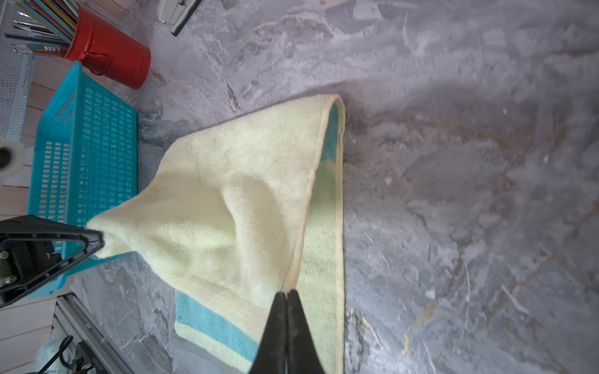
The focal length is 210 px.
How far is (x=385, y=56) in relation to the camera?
0.636 ft

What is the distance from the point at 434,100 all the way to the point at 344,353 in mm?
215

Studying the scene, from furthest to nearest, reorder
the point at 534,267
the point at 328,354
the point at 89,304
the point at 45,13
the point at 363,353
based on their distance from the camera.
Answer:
the point at 89,304 → the point at 45,13 → the point at 363,353 → the point at 534,267 → the point at 328,354

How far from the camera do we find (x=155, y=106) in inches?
16.15

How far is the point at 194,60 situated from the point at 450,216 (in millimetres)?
407

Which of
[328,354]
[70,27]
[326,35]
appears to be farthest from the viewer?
[70,27]

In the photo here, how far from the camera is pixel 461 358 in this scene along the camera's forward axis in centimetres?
14.4

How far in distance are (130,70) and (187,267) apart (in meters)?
0.424

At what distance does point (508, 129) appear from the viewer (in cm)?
14.5

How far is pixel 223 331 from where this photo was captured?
9.91 inches

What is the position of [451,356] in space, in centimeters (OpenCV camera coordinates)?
(11.7, 11.4, 14.7)

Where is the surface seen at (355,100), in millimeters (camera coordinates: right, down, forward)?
(68, -76, 204)

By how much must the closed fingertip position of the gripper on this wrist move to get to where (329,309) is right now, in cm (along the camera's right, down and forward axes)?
(4.1, 5.7, 9.7)

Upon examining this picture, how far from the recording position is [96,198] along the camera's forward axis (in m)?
0.335

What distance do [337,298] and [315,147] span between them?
0.128m

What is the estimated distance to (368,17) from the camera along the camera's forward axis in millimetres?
206

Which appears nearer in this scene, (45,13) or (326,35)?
(326,35)

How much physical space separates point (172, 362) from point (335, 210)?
314mm

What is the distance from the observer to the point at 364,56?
20.4cm

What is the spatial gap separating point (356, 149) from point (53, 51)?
530 millimetres

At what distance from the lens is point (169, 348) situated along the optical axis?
0.998ft

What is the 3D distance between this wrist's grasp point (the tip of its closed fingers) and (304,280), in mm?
119

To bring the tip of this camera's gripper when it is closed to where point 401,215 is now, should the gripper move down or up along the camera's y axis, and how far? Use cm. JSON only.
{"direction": "up", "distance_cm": 2.6}

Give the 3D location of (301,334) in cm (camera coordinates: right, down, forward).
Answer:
(0.5, 4.6, 6.8)

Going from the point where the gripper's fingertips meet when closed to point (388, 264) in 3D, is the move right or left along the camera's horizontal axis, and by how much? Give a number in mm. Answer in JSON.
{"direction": "right", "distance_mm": 87}

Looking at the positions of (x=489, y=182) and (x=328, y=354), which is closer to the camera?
(x=328, y=354)

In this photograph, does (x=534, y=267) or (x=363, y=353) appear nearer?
(x=534, y=267)
